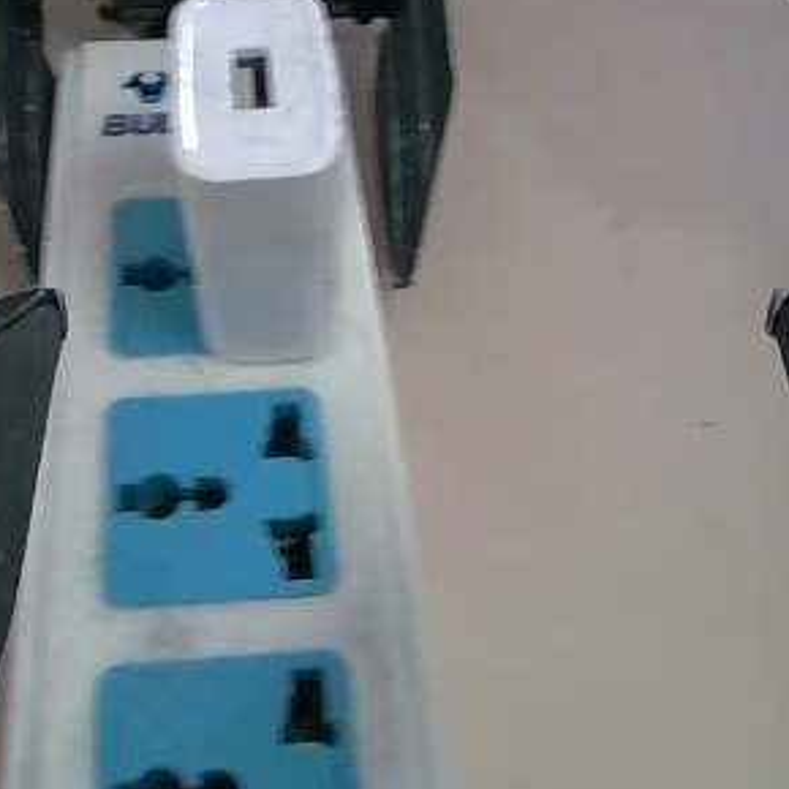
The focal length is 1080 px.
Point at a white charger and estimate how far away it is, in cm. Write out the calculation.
Pixel: (262, 123)
Opposite edges: (178, 176), (336, 172)
Size in the image = √((336 - 178)² + (176 - 172)²) = 158 px
Actual size ≈ 2.1 cm
Depth = focal length × actual size / size in the image = 1080 × 2.1 / 158 = 14.4 cm
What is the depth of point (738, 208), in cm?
25.9
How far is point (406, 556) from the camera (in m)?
0.153
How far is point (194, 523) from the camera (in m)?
0.155
